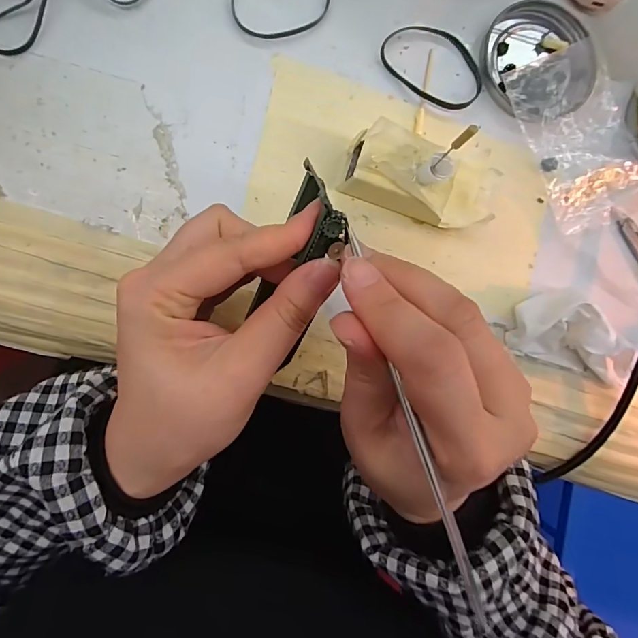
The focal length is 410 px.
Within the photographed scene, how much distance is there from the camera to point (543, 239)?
28.6 cm

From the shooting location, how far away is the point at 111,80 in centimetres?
21.7

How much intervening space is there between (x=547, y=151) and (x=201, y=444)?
10.84 inches

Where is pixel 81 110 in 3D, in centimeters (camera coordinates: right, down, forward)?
(-13.8, -12.1, 21.4)

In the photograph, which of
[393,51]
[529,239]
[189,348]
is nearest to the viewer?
[189,348]

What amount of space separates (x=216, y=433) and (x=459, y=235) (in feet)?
0.65

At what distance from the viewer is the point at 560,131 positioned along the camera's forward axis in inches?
10.86

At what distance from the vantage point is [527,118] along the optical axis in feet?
0.88

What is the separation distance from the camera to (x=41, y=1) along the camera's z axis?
19.8cm

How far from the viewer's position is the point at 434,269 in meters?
0.27

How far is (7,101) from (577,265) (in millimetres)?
368

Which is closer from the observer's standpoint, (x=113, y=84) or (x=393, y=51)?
(x=113, y=84)

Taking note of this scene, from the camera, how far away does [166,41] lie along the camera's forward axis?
0.722 feet

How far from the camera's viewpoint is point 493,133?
0.27m

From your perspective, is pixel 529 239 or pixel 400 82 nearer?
pixel 400 82

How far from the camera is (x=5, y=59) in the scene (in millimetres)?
201

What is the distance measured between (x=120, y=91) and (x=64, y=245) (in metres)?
0.10

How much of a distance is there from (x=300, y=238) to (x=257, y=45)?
0.516ft

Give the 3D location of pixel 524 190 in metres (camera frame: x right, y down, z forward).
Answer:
(0.134, -0.087, 0.279)

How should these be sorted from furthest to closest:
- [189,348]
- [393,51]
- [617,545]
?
[617,545], [393,51], [189,348]

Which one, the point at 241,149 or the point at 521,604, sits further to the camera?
the point at 521,604

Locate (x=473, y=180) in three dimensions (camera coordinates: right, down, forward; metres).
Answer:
(0.086, -0.080, 0.237)

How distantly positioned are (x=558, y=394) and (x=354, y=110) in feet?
0.73
